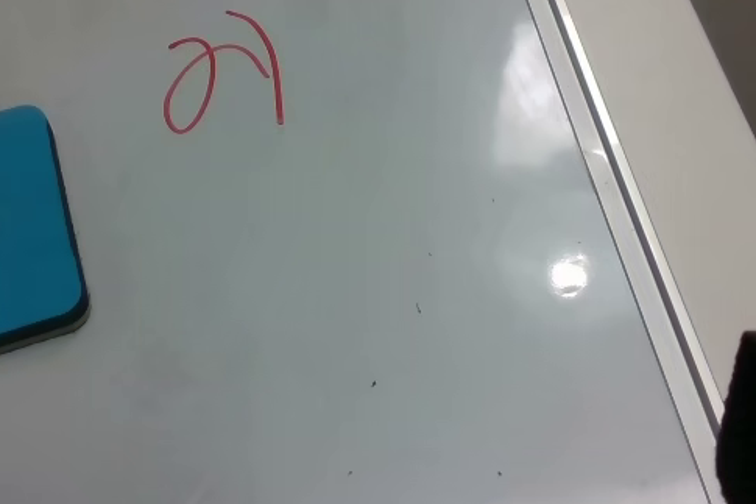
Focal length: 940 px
<question>Suppose the eraser at [8, 227] and the notes at [222, 74] trade spots. Would the eraser at [8, 227] then be the one farther left in the image? Format: JSON</question>
<answer>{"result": "no"}</answer>
<question>Reading the objects left to right like words in a sentence, does the eraser at [8, 227] come after or before the notes at [222, 74]? Format: JSON</question>
<answer>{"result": "before"}</answer>
